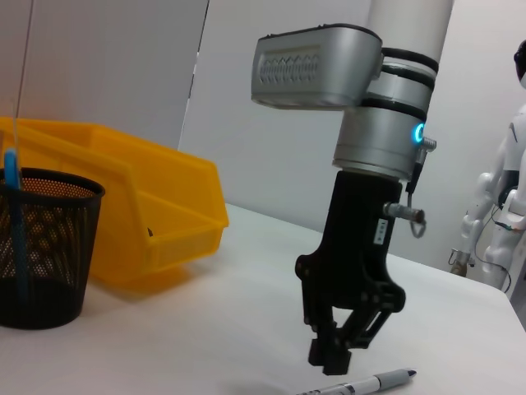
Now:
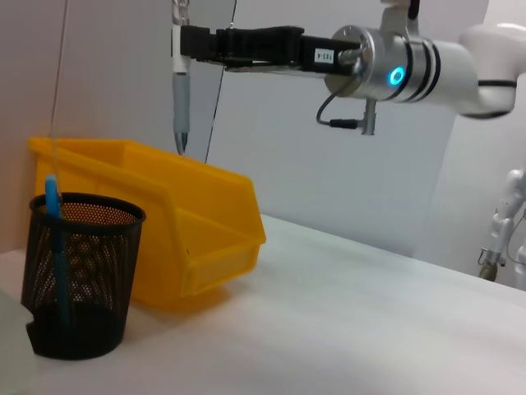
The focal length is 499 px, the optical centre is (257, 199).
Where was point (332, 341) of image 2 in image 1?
[288, 321]
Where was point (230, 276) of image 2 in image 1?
[192, 257]
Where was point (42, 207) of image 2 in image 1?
[2, 181]
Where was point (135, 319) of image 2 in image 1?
[94, 295]
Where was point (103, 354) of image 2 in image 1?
[60, 325]
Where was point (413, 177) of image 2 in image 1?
hidden
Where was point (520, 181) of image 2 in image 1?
[490, 184]
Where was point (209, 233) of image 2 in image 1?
[173, 216]
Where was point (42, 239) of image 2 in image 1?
[0, 209]
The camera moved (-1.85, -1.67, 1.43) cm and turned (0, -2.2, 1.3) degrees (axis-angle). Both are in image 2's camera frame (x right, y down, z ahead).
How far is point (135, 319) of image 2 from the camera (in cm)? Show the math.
In image 1: (94, 295)
Lens distortion: small
With the camera's turn undone = (94, 295) rotated by (0, 2.2, -1.3) degrees = (117, 297)
Shift in y = 297 - 319 = -22 px
Pixels from centre = 297 - 199 = 98 px
Depth = (focal length * move down - pixels from centre * move ahead) / shift = (499 * (-1.67) - 98 * 1.43) / (-22) = (-833.33 - 140.14) / (-22) = -973.47 / (-22) = 44.2 cm
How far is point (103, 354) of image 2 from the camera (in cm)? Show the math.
In image 1: (60, 325)
Lens distortion: small
With the camera's turn undone = (60, 325) rotated by (0, 2.2, -1.3) degrees = (85, 327)
Shift in y = 327 - 354 = -27 px
Pixels from centre = 327 - 199 = 128 px
Depth = (focal length * move down - pixels from centre * move ahead) / shift = (499 * (-1.67) - 128 * 1.43) / (-27) = (-833.33 - 183.04) / (-27) = -1016.37 / (-27) = 37.6 cm
